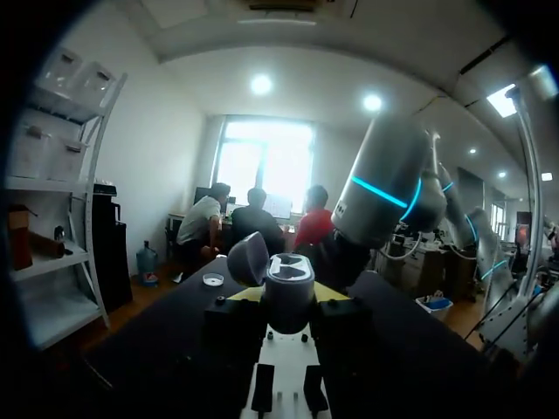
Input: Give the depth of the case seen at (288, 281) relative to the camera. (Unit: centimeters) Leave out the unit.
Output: 8.2
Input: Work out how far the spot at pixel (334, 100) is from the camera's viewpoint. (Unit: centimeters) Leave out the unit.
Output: 218.8
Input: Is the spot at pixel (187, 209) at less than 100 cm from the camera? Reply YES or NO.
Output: NO
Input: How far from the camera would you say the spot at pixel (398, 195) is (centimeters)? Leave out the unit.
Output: 20.0
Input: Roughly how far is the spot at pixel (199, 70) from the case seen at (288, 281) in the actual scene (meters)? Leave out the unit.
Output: 2.630
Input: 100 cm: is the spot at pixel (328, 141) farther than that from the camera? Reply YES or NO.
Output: YES
